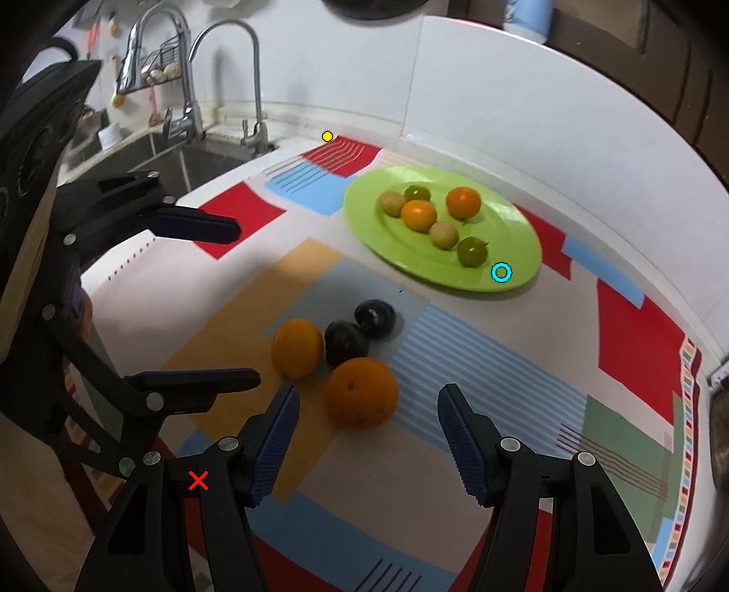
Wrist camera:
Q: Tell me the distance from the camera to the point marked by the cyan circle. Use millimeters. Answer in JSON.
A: {"estimate_mm": 232}
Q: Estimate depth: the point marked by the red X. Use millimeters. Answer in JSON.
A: {"estimate_mm": 56}
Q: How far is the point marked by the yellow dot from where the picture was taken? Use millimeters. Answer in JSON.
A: {"estimate_mm": 407}
